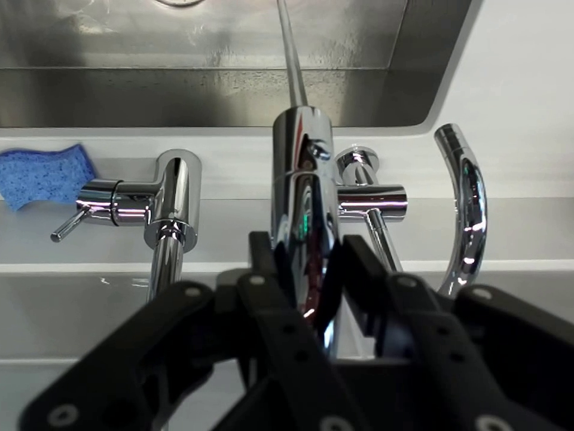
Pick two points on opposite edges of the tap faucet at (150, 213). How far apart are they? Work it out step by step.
Real size ≈ 12.9 cm
Edge pixels: (94, 179), (196, 242)
Size in pixels = √((196 − 94)² + (242 − 179)²) = 120 px
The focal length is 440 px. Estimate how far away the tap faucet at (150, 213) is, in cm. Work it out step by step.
Depth = focal length × real size / size in pixels = 440 × 12.9 / 120 = 47.3 cm
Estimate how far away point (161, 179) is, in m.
0.477
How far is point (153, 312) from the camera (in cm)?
11.0
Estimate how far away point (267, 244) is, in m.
0.154
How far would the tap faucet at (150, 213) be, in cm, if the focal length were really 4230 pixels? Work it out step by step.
Depth = focal length × real size / size in pixels = 4230 × 12.9 / 120 = 454.7 cm
